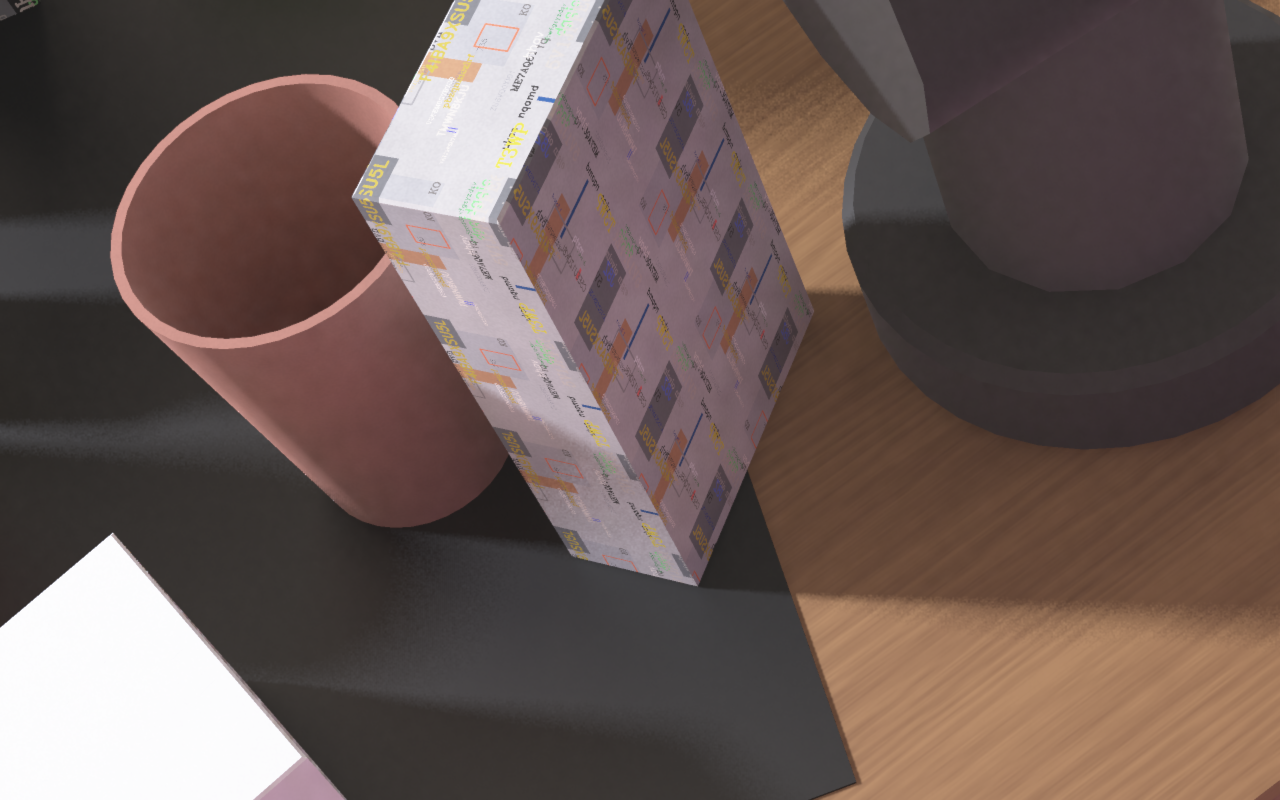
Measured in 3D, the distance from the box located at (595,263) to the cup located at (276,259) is 5.8 inches.
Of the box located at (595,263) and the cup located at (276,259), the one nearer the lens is the box.
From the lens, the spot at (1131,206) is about 26.6 inches away.
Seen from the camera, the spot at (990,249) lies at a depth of 27.8 inches.
